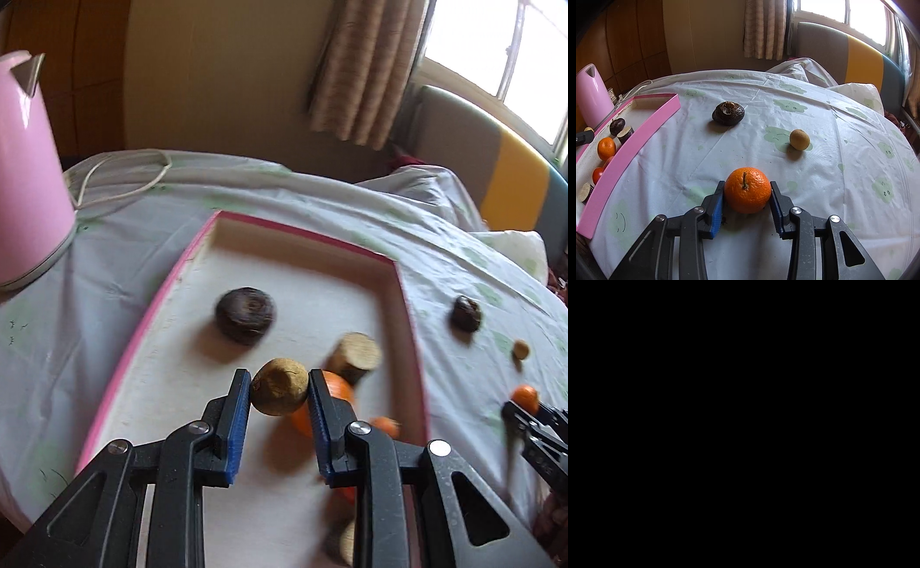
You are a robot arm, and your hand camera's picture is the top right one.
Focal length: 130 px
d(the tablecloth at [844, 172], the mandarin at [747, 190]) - 13.1 centimetres
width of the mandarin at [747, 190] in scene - 3.6 centimetres
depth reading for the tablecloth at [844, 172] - 13.3 centimetres
